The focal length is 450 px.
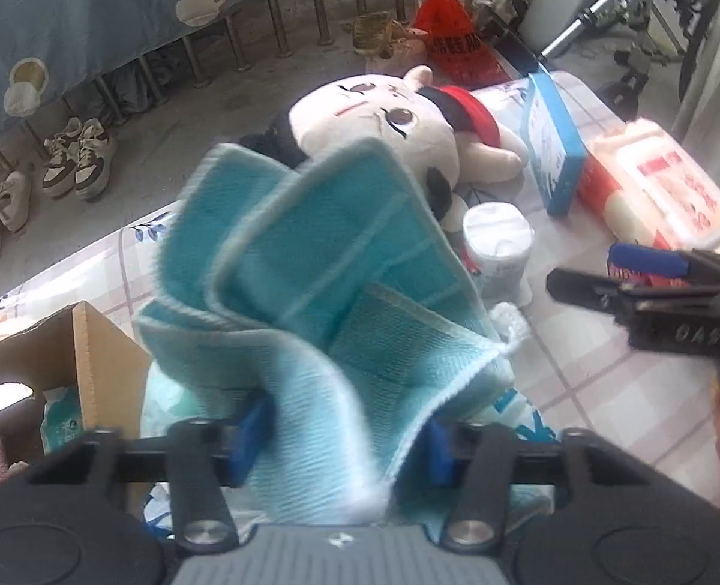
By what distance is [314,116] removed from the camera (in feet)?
0.947

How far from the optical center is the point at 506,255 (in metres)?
0.261

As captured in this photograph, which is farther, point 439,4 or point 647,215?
point 439,4

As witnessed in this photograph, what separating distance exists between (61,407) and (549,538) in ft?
1.068

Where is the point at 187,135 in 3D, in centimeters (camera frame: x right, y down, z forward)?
(-49.3, -45.5, 116.7)

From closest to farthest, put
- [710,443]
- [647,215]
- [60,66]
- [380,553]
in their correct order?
[380,553] → [710,443] → [647,215] → [60,66]

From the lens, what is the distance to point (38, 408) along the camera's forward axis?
28.3 centimetres

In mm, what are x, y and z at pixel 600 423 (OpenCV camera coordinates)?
(166, 89, 265)

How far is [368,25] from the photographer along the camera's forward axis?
3.748 ft

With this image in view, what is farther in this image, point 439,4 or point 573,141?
point 439,4

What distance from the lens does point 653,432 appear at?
0.254 m

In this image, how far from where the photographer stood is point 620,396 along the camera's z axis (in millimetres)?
273

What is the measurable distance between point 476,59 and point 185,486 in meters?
1.276

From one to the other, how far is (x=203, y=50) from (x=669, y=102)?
149.1 cm

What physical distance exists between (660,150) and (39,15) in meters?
1.406

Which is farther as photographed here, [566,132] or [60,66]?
[60,66]

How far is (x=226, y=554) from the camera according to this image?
54 mm

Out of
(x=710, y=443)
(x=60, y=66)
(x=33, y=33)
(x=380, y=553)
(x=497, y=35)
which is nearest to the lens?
(x=380, y=553)

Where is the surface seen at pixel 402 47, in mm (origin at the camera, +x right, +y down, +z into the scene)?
(126, -698, 1137)

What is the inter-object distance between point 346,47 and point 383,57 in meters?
0.256

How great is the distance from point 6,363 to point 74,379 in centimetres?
5.6

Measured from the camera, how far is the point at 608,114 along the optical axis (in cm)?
41.8

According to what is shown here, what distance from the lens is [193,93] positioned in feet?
4.180
